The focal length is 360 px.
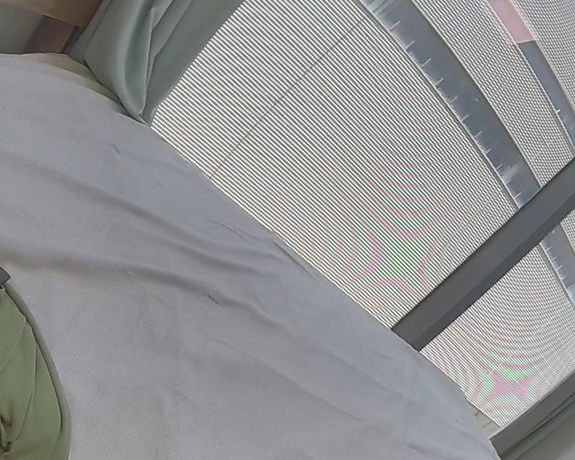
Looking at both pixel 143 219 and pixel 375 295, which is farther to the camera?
pixel 375 295

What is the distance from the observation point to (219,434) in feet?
1.125

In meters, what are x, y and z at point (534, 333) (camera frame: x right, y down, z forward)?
(1.209, 0.474, 1.444)

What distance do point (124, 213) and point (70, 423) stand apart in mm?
376

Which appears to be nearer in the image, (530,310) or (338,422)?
(338,422)

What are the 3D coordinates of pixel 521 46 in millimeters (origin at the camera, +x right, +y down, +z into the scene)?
(843, -749, 1149)

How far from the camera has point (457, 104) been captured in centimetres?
121.4

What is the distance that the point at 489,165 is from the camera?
130.1 cm

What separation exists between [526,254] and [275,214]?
1059mm

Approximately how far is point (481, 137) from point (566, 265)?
0.752 m

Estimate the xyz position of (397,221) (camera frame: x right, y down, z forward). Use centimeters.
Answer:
(41.7, -4.0, 134.5)

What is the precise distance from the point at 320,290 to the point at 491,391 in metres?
1.251

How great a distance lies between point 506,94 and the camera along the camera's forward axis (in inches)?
47.71

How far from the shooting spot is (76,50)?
947 mm

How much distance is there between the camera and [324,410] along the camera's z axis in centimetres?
51.9

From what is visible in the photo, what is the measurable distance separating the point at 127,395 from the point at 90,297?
122mm

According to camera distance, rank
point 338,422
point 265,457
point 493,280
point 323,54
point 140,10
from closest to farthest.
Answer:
point 265,457
point 338,422
point 140,10
point 323,54
point 493,280

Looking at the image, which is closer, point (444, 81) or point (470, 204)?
point (444, 81)

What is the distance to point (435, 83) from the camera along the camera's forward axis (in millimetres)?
1186

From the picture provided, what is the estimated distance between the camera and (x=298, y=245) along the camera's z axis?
1.329 m

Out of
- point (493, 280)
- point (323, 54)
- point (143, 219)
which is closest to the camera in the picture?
point (143, 219)

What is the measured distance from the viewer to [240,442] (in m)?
0.352

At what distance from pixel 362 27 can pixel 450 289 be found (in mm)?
1060
